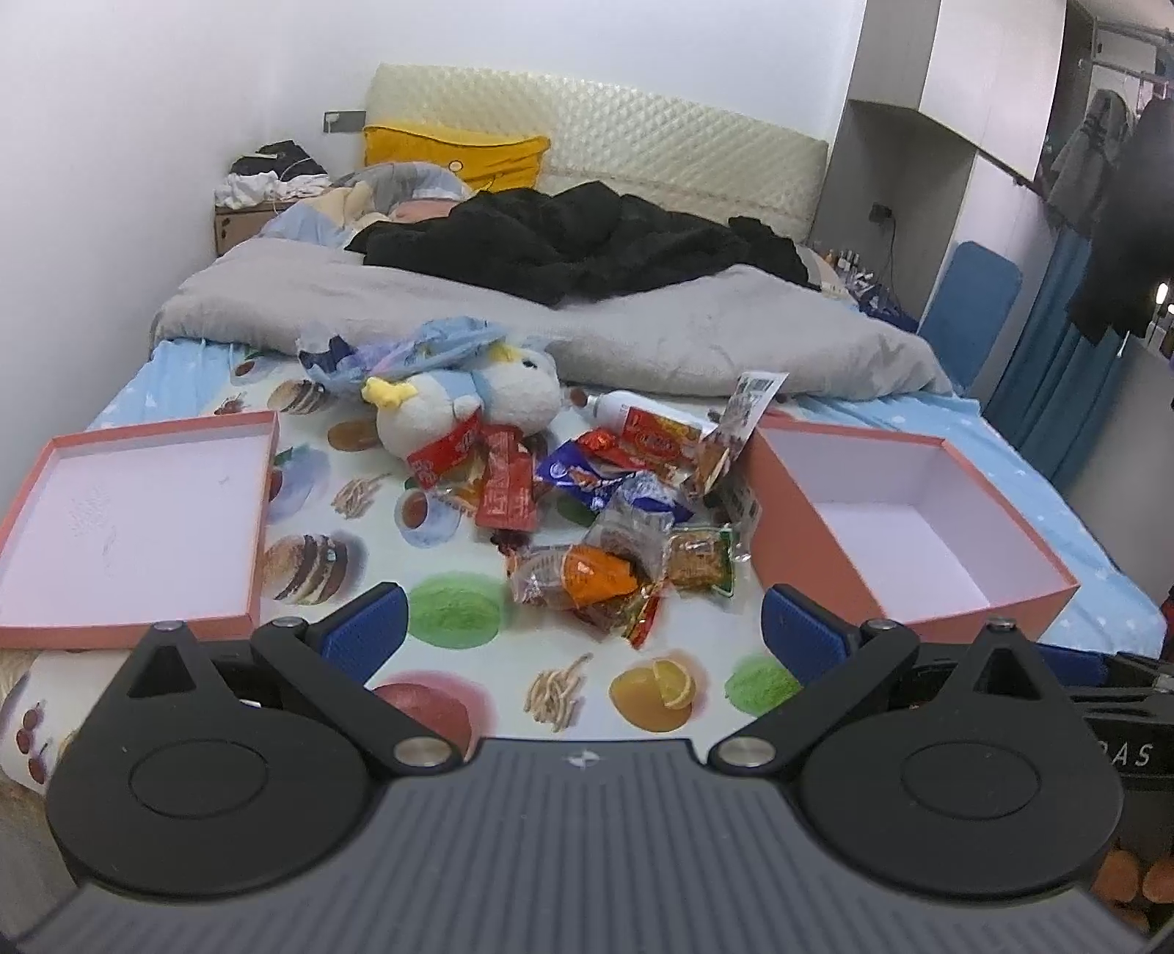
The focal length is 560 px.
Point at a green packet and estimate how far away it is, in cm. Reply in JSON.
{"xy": [698, 551], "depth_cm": 55.0}
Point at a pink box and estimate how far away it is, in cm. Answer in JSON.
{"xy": [128, 528], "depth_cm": 42.1}
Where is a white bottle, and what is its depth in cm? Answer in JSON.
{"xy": [609, 409], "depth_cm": 70.9}
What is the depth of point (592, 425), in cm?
74.5
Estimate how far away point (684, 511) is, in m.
0.611
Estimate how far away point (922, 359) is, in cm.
100.5
